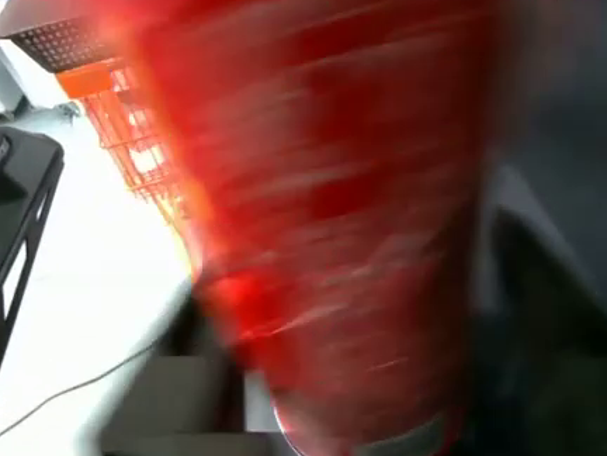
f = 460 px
<question>Is the spot at (565, 57) out past 60 centimeters from the camera? Return a boolean.</question>
<answer>False</answer>
<question>The spot at (486, 383) is less than 36 centimeters from camera, true? Return a boolean.</question>
<answer>True</answer>
<question>Please report the distance between the lens and the spot at (9, 210). (Unit: cm)</question>
<answer>44.2 centimeters</answer>
